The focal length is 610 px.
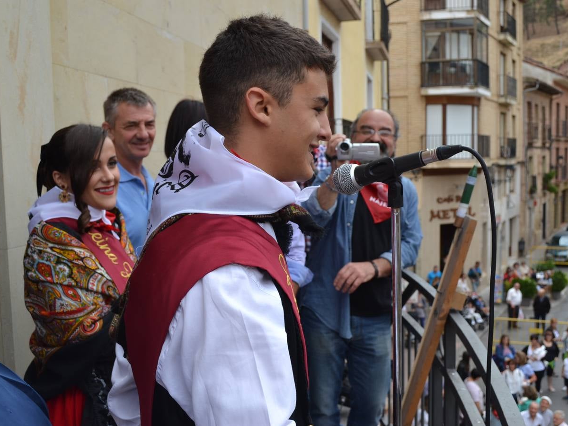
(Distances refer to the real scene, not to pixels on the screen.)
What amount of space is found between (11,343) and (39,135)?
103cm

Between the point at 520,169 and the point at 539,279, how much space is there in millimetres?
10320

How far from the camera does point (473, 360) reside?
2.22 metres

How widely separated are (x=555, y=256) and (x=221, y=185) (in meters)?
28.0

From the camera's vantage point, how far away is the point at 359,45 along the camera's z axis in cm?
1206

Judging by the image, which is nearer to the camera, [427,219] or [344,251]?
[344,251]

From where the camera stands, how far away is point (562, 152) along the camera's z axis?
128ft

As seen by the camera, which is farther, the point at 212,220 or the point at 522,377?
the point at 522,377

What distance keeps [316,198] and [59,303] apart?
1.24 m

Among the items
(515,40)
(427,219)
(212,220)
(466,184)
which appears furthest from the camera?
(515,40)

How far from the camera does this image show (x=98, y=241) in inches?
96.4

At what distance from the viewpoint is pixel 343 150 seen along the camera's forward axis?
107 inches

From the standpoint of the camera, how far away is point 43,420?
4.95ft

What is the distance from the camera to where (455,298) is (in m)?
2.57

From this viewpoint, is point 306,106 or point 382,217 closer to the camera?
point 306,106

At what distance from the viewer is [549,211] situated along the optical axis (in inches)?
1446

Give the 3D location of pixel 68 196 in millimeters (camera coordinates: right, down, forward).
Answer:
(-874, -66, 2476)

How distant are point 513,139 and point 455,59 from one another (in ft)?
22.9

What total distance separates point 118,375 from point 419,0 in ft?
73.5

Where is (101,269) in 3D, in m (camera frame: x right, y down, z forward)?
(-0.68, 0.21, 2.27)

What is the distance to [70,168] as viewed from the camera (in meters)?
2.50

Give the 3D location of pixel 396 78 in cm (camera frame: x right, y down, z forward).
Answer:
(408, -487, 2211)

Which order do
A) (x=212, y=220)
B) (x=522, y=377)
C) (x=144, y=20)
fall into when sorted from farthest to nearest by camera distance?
(x=522, y=377) > (x=144, y=20) > (x=212, y=220)
